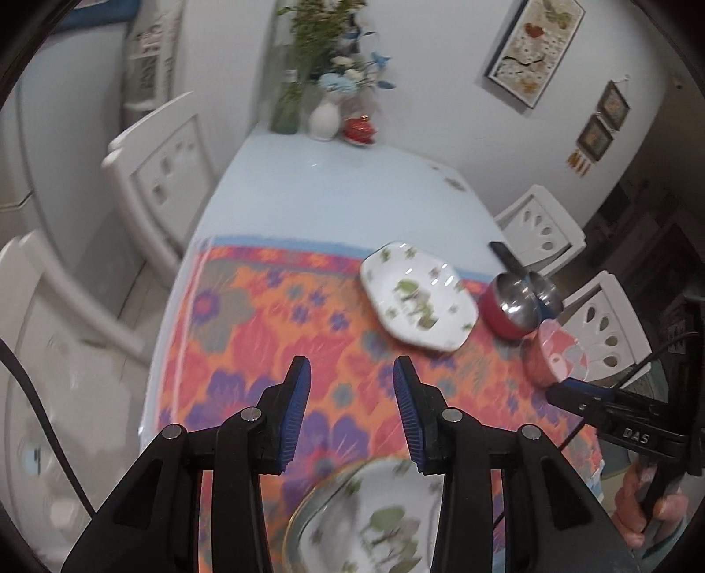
Prompt: I'd like to know which is nearer the camera: the spot at pixel (450,163) or the spot at pixel (176,404).
Response: The spot at pixel (176,404) is closer to the camera.

Prompt: From this vantage point, how far off is the spot at pixel (163,140)?
Response: 338 millimeters.

Prompt: Tell me the distance between the camera and the spot at pixel (304,65).
Response: About 558 millimeters from the camera.

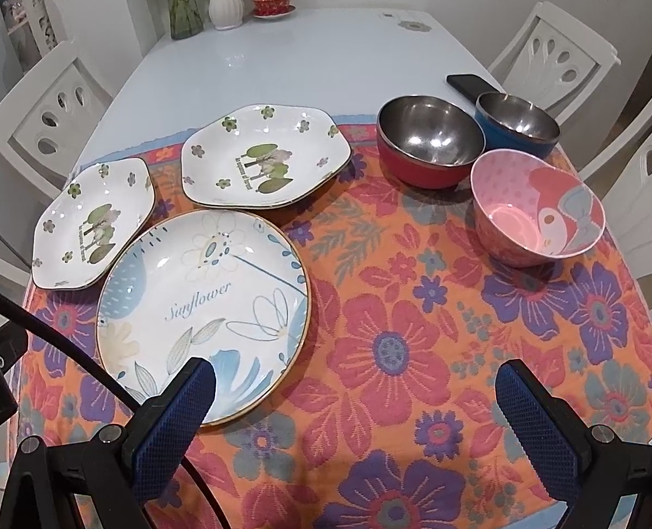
Prompt: I'd like to know which is nearer the camera: the spot at pixel (254,265) or the spot at pixel (344,429).
Response: The spot at pixel (344,429) is closer to the camera.

Prompt: From this vantage point, how far off is the spot at pixel (639,262)?
Response: 433 millimeters.

Prompt: Tell me the distance between the camera and the spot at pixel (285,254).
Response: About 290 millimeters from the camera.

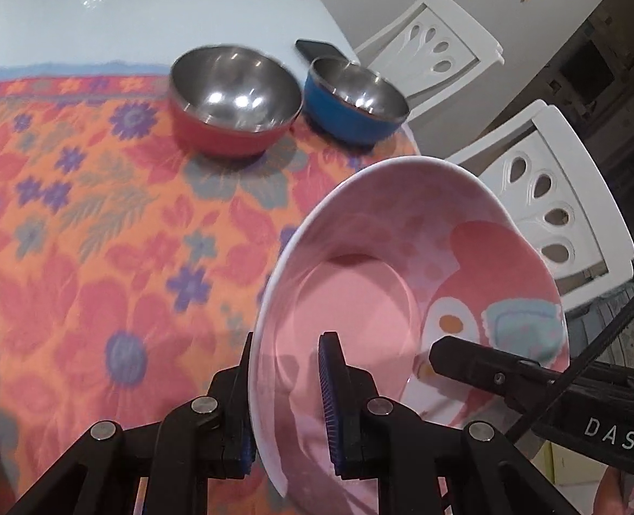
Prompt: I'd like to know which is nearer the camera: the spot at pixel (296,184) or the spot at pixel (426,289).
Response: The spot at pixel (426,289) is closer to the camera.

Prompt: From this vantage point, how far off is the spot at pixel (248,487)?
Response: 177 millimeters.

Prompt: Tell me the distance between the camera and the spot at pixel (313,357).
Response: About 142 millimeters from the camera.

